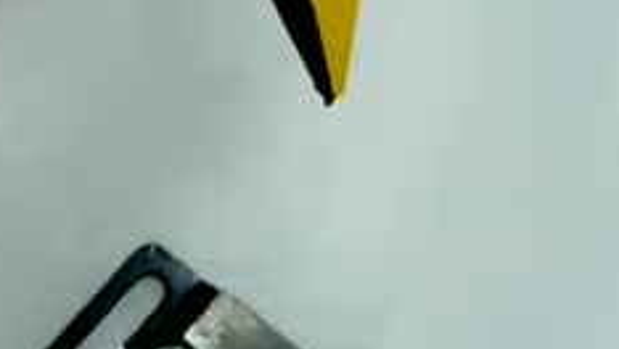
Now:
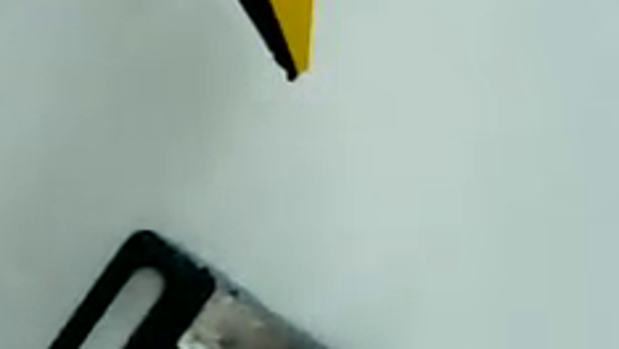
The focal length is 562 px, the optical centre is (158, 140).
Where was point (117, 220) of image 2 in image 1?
[126, 232]
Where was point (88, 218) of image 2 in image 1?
[97, 226]
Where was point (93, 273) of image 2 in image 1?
[99, 280]
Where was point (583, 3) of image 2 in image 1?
[561, 82]
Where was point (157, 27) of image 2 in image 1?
[181, 64]
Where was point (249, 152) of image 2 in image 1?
[253, 183]
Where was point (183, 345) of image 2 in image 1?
[188, 336]
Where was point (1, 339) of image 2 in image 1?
[4, 331]
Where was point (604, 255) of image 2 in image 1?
[566, 308]
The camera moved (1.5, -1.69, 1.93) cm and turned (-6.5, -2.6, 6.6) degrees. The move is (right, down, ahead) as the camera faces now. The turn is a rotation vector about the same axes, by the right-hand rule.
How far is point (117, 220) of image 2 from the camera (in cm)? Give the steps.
Same point in image 1: (126, 232)
Lens distortion: small
Without the rotation = (126, 232) rotated by (6.5, 2.6, -6.6) degrees = (159, 169)
Parallax in y = 169 - 220 = -51 px
Pixels from centre = 169 - 140 = 29 px
Depth = (focal length * move down - pixels from centre * move ahead) / parallax = (562 * (-1.69) - 29 * 1.93) / (-51) = (-949.78 - 55.97) / (-51) = -1005.75 / (-51) = 19.7 cm
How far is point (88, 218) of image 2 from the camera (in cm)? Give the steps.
Same point in image 1: (97, 226)
Lens distortion: small
Without the rotation = (97, 226) rotated by (6.5, 2.6, -6.6) degrees = (130, 166)
Parallax in y = 166 - 218 = -52 px
Pixels from centre = 166 - 140 = 26 px
Depth = (focal length * move down - pixels from centre * move ahead) / parallax = (562 * (-1.69) - 26 * 1.93) / (-52) = (-949.78 - 50.18) / (-52) = -999.96 / (-52) = 19.2 cm
